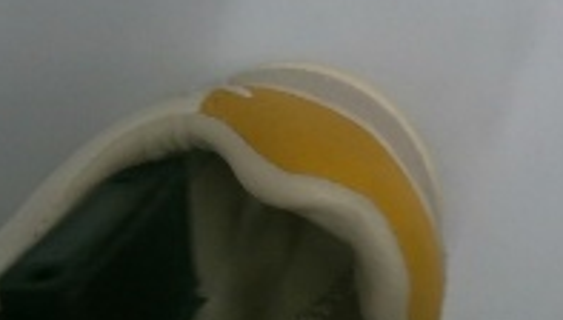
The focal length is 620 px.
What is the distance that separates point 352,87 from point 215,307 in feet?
0.188

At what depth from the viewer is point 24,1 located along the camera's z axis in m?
0.141

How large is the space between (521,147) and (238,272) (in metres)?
0.073

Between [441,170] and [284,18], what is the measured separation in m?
0.050

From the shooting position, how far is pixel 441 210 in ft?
0.474

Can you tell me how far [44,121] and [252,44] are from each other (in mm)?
49

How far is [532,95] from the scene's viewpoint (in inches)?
5.60

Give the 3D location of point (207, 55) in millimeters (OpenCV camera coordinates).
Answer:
(-16, -23, 142)

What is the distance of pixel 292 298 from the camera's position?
0.135 m

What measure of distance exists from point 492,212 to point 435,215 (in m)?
0.016

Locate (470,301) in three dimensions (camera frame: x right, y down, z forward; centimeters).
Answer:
(4.6, 3.5, 14.6)

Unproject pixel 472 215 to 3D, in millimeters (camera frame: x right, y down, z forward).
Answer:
(46, 13, 144)

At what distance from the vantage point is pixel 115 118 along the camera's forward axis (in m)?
0.143

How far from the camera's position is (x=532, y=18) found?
0.141 m

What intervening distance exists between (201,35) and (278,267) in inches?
2.12

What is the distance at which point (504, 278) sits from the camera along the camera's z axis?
146mm

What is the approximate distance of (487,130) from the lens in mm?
143

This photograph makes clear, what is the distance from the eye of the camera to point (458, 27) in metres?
0.141
